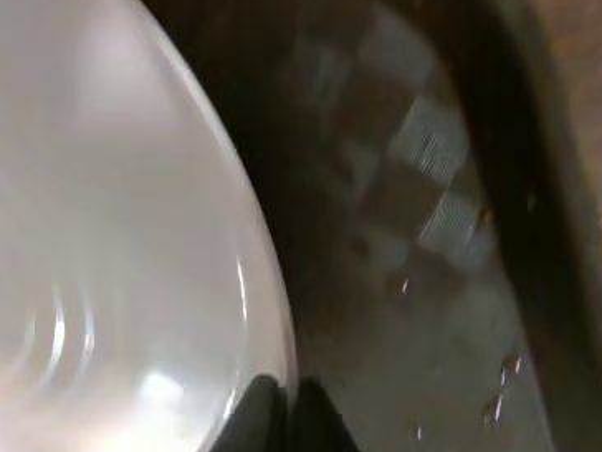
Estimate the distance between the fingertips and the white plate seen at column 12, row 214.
Around 7.3 centimetres
